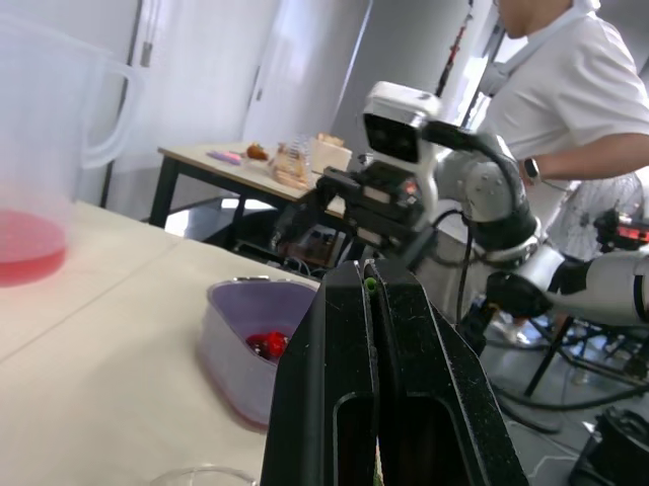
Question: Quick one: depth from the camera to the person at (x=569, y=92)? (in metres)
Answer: From the lens, the person at (x=569, y=92) is about 0.880 metres away.

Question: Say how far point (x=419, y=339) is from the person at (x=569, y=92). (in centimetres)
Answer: The actual distance between point (x=419, y=339) and the person at (x=569, y=92) is close to 103.4 centimetres.

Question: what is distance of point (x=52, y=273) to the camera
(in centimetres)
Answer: Point (x=52, y=273) lies at roughly 46.4 centimetres from the camera.

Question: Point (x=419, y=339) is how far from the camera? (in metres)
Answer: The camera sees point (x=419, y=339) at a depth of 0.064 metres.

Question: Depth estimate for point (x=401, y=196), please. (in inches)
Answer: Point (x=401, y=196) appears at a camera distance of 11.5 inches.

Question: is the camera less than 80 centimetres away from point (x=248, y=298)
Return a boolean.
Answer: True

